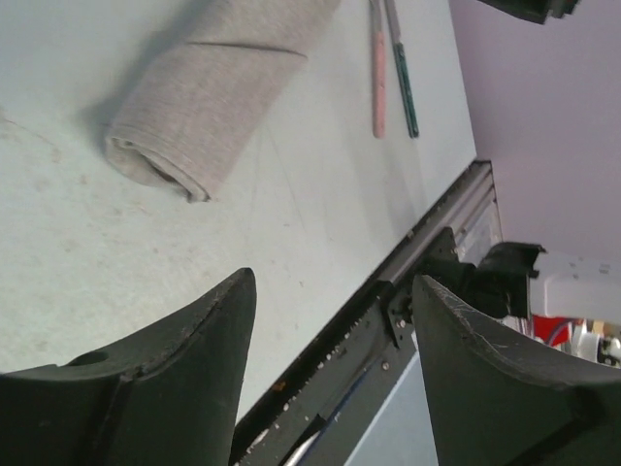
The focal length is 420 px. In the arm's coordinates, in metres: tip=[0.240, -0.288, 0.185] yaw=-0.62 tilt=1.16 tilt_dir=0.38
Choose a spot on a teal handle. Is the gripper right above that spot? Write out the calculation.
Teal handle: pixel (397, 46)
Spot straight below the gripper: (117, 263)
Error right in the image ≈ 0.320 m
Error up in the image ≈ 0.245 m
Image right, in the arm's axes = (cos(yaw), sin(yaw)) = (cos(-0.62), sin(-0.62)) = (0.814, -0.581)
Image up, in the arm's axes = (-sin(yaw), cos(yaw)) = (0.581, 0.814)
Move = error right × image right + error up × image up = 0.320 × (0.814, -0.581) + 0.245 × (0.581, 0.814) = (0.403, 0.014) m
Target = tip + move = (0.240, -0.288) + (0.403, 0.014) = (0.643, -0.274) m
Length of the move = √(0.403² + 0.014²) = 0.403 m
Lined up (within 0.02 m)? 0.403 ≥ 0.02, so no
